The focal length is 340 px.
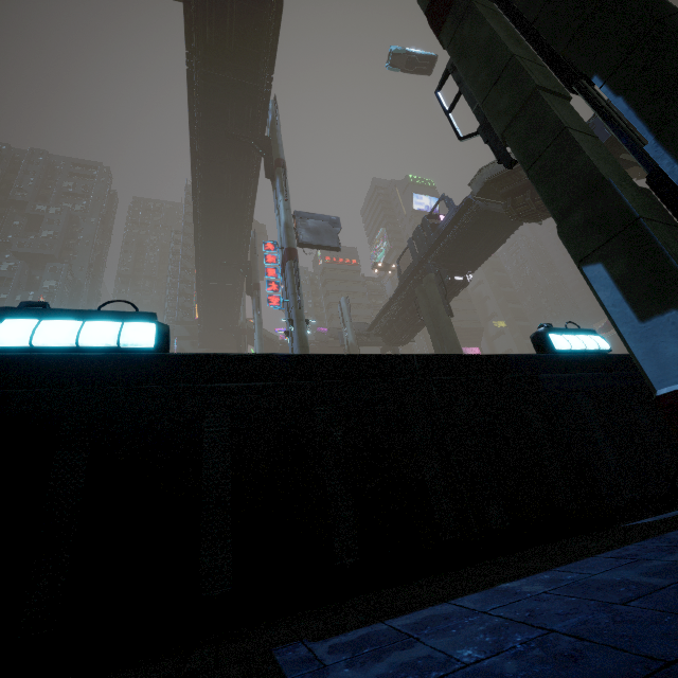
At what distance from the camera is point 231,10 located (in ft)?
69.2

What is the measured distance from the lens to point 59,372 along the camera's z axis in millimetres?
2611

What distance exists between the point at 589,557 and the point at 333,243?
2465 cm

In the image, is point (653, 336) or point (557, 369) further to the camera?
point (557, 369)

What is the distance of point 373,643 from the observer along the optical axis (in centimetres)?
156

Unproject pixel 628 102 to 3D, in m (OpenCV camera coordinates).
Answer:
(3.33, -2.72, 3.90)

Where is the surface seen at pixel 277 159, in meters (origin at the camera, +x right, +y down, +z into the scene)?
(-4.72, -13.69, 25.84)

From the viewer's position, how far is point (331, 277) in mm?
72938

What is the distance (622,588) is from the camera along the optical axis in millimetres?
1693

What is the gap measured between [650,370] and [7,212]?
89.3 metres

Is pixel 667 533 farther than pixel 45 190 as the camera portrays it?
No

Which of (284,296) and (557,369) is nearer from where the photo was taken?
(557,369)

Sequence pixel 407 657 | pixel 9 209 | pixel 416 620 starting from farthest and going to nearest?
pixel 9 209, pixel 416 620, pixel 407 657

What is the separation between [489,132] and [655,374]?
493 cm

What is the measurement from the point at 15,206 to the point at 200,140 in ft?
199

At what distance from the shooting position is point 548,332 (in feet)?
15.7

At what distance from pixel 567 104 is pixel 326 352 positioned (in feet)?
183

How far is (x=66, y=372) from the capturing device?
8.61 feet

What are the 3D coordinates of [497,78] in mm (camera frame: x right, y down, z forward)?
(2641, -4336, 5652)

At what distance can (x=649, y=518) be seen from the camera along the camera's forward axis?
139 inches

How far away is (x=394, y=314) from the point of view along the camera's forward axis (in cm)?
3359

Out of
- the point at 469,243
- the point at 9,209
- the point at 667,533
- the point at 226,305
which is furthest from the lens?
the point at 9,209

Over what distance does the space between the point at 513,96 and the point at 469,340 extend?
3061 inches
